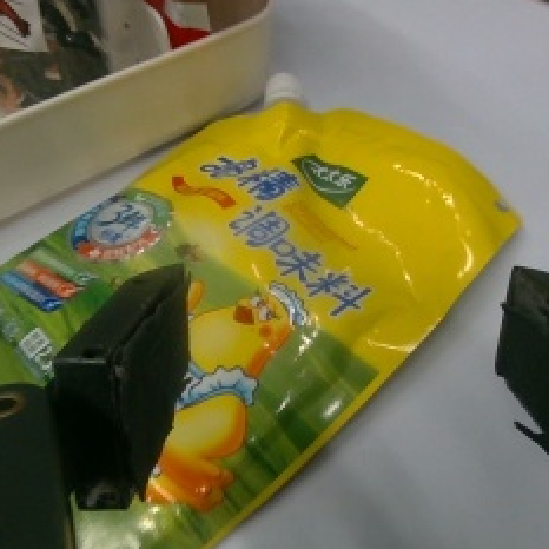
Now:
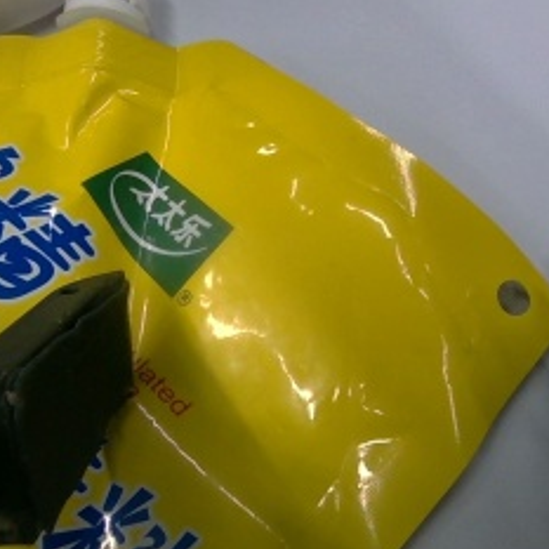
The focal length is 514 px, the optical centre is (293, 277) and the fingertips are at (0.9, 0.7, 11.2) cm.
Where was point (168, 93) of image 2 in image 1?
[320, 132]
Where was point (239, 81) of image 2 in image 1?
[355, 124]
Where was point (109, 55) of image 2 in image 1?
[290, 116]
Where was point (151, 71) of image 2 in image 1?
[311, 123]
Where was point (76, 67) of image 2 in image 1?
[275, 121]
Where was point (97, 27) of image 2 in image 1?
[282, 104]
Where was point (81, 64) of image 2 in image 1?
[277, 121]
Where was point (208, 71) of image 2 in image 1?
[339, 122]
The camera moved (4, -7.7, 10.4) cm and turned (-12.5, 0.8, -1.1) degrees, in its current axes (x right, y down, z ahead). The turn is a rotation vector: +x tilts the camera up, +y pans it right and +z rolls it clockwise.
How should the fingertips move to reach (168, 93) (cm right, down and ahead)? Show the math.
Same point in image 1: (320, 132)
Lens distortion: small
Without the rotation = (320, 132) rotated by (12.5, -0.8, 1.1) degrees = (319, 1)
Disparity in x = 319 - 168 = 151 px
Pixels from centre = 319 - 293 = 26 px
Depth = (focal length * move right - pixels from centre * move ahead) / disparity = (514 * 4 - 26 * 10.4) / 151 = (2056 - 270.4) / 151 = 1785.6 / 151 = 11.8 cm
Right of the camera = (x - centre x) * depth / focal length = (168 - 293) * 11.8 / 514 = -2.9 cm
Down from the camera = (y - centre y) * depth / focal length = (93 - 277) * 11.8 / 514 = -4.2 cm
From the fingertips = (right, down, depth) - fingertips = (-2.9, -4.2, 11.8) - (0.9, 0.7, 11.2) = (-3.8, -4.9, 0.6) cm
Would the fingertips close on that exact spot? no
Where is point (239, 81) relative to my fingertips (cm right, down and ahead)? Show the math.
Same point in image 1: (355, 124)
Lens distortion: small
Without the rotation = (355, 124) rotated by (12.5, -0.8, 1.1) degrees = (358, -7)
Disparity in x = 358 - 239 = 119 px
Pixels from centre = 358 - 293 = 65 px
Depth = (focal length * move right - pixels from centre * move ahead) / disparity = (514 * 4 - 65 * 10.4) / 119 = (2056 - 676) / 119 = 1380 / 119 = 11.6 cm
Right of the camera = (x - centre x) * depth / focal length = (239 - 293) * 11.6 / 514 = -1.2 cm
Down from the camera = (y - centre y) * depth / focal length = (81 - 277) * 11.6 / 514 = -4.4 cm
From the fingertips = (right, down, depth) - fingertips = (-1.2, -4.4, 11.6) - (0.9, 0.7, 11.2) = (-2.1, -5.1, 0.4) cm
Would the fingertips close on that exact spot? no
